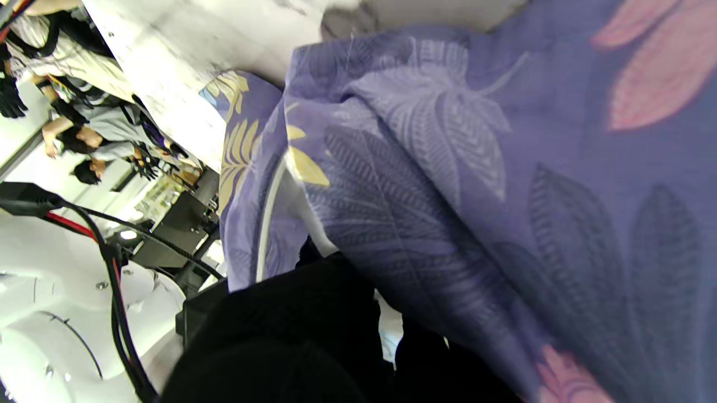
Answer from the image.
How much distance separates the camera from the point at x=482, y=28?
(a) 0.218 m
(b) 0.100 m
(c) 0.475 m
b
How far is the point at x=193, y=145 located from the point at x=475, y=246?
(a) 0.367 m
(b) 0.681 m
b
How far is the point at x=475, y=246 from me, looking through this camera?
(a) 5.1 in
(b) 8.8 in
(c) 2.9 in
c
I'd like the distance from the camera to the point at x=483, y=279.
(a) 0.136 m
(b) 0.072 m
b
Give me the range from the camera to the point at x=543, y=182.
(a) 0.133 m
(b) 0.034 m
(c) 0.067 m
c
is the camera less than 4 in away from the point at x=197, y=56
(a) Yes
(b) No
b
